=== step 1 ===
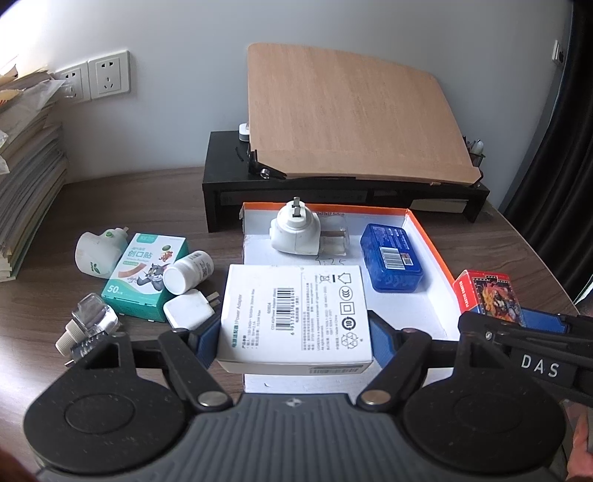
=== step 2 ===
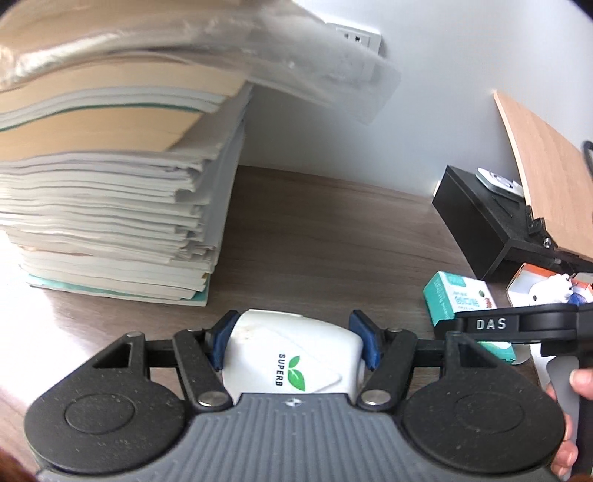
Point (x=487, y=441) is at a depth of 37 millimeters.
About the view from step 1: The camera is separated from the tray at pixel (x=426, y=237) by 319 millimeters.
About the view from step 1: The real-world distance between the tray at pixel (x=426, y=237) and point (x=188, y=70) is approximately 458 millimeters.
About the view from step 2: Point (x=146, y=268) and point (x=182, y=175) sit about 92 millimeters from each other.
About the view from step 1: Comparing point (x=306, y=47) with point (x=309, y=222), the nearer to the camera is point (x=309, y=222).
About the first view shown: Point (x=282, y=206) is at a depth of 334 millimeters.
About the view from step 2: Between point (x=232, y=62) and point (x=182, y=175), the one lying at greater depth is point (x=182, y=175).
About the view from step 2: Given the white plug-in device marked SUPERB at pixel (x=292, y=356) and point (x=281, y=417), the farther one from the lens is the white plug-in device marked SUPERB at pixel (x=292, y=356).
